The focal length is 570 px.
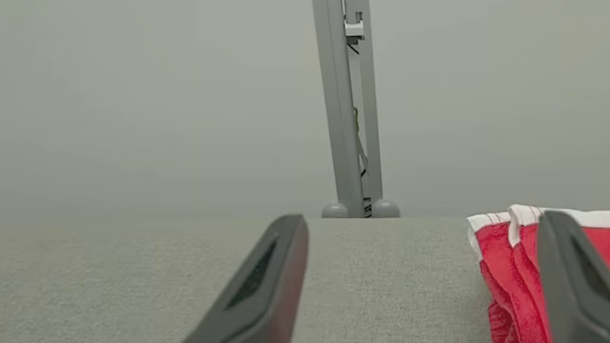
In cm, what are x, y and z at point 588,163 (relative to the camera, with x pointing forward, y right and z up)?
(69.8, 36.8, 0.8)

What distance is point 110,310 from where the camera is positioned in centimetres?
42.0

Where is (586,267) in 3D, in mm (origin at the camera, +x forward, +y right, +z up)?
(87, 45, -16)

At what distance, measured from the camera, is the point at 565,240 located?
92mm

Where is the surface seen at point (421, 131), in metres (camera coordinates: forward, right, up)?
(0.740, 0.152, 0.052)

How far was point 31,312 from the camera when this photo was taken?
1.420ft

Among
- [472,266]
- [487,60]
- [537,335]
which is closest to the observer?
[537,335]

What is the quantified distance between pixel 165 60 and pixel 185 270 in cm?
38.6

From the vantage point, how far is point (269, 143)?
30.91 inches

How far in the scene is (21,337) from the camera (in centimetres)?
40.6

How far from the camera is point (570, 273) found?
0.086 metres

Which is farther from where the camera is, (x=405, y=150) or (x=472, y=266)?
(x=405, y=150)

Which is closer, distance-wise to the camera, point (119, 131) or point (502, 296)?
point (502, 296)

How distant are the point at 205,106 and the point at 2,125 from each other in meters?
0.286

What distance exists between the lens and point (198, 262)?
0.466 m

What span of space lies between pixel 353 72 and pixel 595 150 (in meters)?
0.330

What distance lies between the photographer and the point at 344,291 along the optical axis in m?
0.398

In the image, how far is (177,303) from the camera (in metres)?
0.415

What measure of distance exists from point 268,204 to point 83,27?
32.6cm

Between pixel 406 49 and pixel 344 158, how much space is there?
0.564 feet

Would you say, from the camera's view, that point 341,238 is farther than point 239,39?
No

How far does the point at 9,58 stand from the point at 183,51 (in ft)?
0.765

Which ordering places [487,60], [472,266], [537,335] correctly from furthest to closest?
[487,60], [472,266], [537,335]
